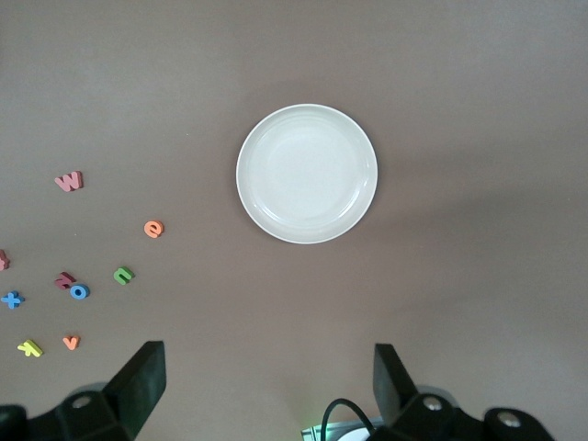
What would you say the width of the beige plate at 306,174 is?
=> The beige plate at 306,174 has a width of 19.9 cm.
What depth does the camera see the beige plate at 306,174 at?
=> From where the picture was taken, the beige plate at 306,174 is about 51.7 cm away.
